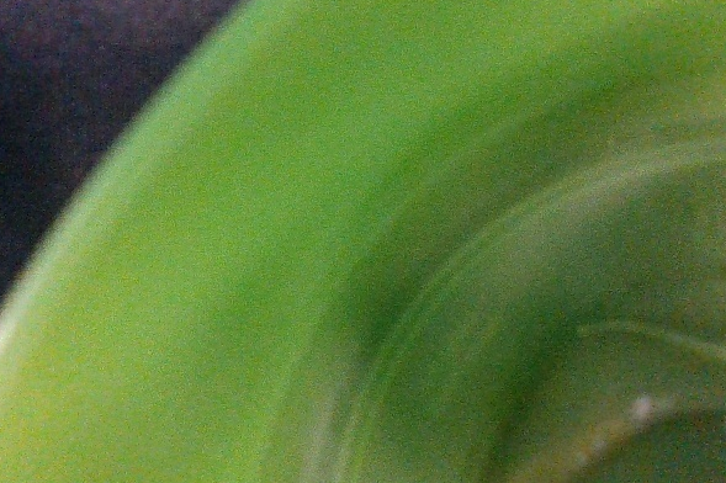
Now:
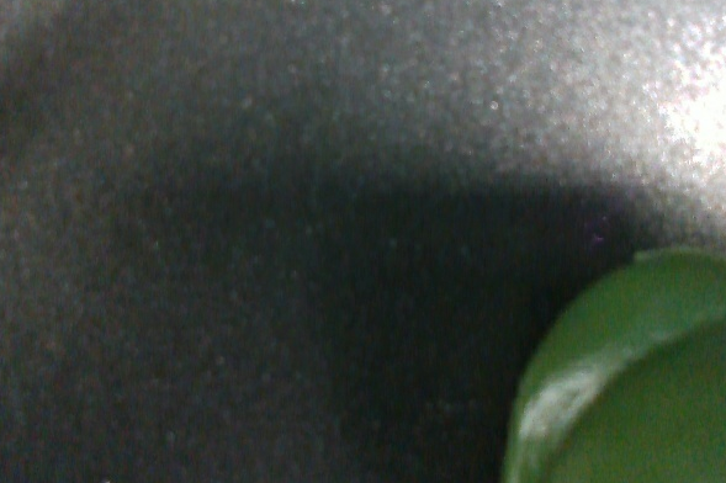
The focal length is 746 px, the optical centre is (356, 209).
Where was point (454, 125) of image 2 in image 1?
out of view
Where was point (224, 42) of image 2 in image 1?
out of view
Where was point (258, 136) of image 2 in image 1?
out of view
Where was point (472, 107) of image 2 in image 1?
out of view
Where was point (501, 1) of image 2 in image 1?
out of view
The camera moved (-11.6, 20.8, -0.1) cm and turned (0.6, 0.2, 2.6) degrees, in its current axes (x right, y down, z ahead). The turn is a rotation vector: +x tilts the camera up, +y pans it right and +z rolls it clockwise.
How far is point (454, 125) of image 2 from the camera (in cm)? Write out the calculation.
Same point in image 1: out of view, so can't triangulate
Estimated depth: about 7.5 cm
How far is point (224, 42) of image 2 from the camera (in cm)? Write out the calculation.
Same point in image 1: out of view, so can't triangulate
Estimated depth: about 7.5 cm
